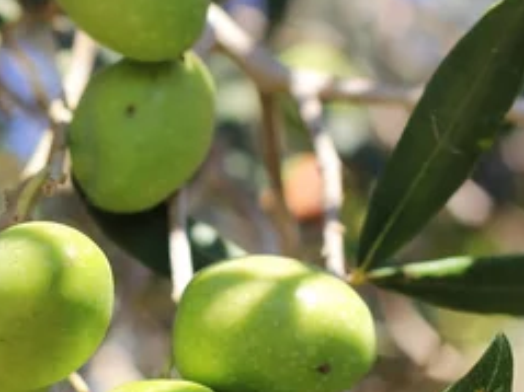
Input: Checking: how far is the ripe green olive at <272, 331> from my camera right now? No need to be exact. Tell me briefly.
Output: Depth: 28 centimeters.
